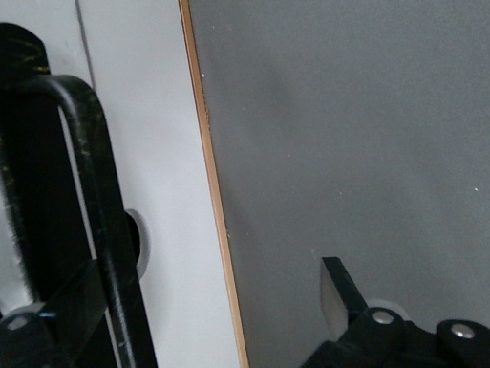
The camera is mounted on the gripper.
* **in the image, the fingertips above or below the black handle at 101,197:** Below.
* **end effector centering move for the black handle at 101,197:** Left by 0.036 meters; up by 0.046 meters.
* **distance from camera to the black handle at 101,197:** 0.128 meters.
